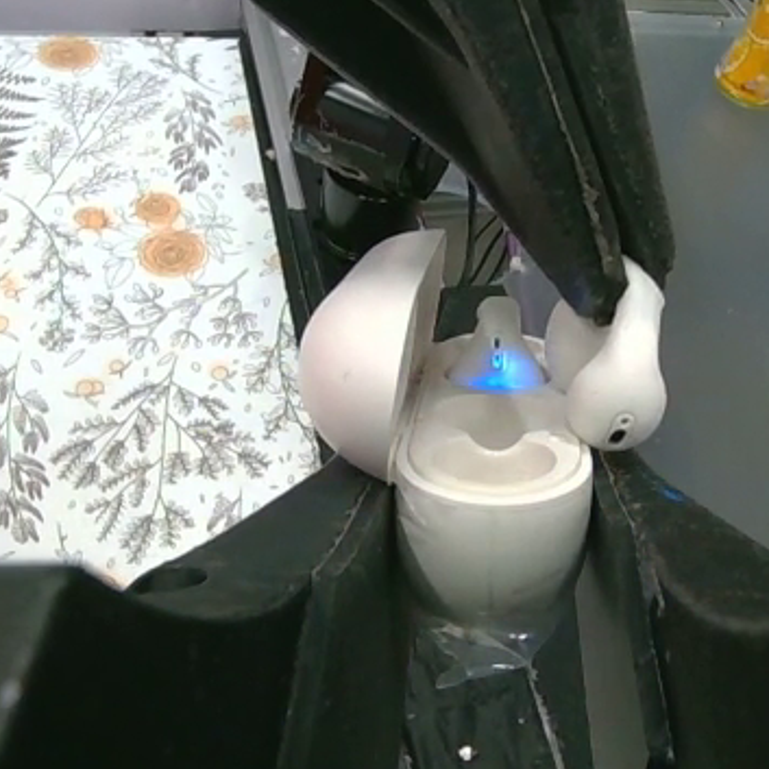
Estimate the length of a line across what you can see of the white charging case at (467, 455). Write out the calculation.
Physical size ~ 4.8 cm
Edges: (353, 268), (555, 599)
Size in pixels = sqrt((555 - 353)**2 + (599 - 268)**2) = 388 px
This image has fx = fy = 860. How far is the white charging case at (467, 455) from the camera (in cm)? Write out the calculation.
Distance = focal length * physical size / size in pixels = 860 * 4.8 / 388 = 10.6 cm
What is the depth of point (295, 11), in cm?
12.5
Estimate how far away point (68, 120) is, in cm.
58.2
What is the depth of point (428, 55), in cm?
11.8
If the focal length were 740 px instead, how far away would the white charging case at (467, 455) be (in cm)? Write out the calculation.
Distance = focal length * physical size / size in pixels = 740 * 4.8 / 388 = 9.2 cm
